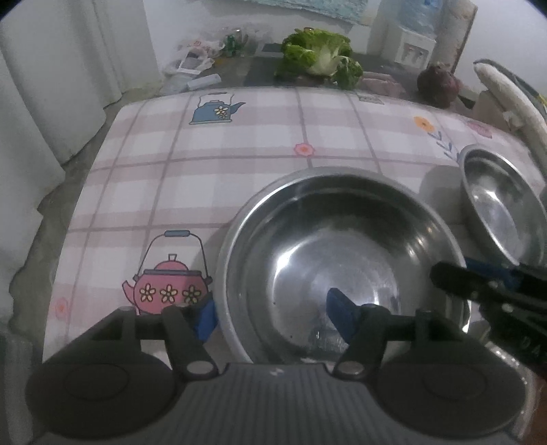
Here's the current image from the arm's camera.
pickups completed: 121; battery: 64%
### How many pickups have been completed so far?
121 pickups

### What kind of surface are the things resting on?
They are on a table covered with a pale checked cloth printed with teapots.

### What depth does the camera see the point at (135, 76) at? A rough figure will do. Tell me briefly.
Looks like 114 cm.

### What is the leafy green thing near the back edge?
A leafy vegetable, like lettuce

### From where this photo was taken, how far away is the checked tablecloth at pixel (239, 164)? A rough figure will do. Tell me briefly.
24 cm, roughly.

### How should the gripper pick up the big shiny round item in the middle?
Pinch it gently by its rim and keep it level as it lifts.

### What's the z-distance of the point at (196, 167) from the camera? A rough figure will do. Tell me briefly.
24 cm.

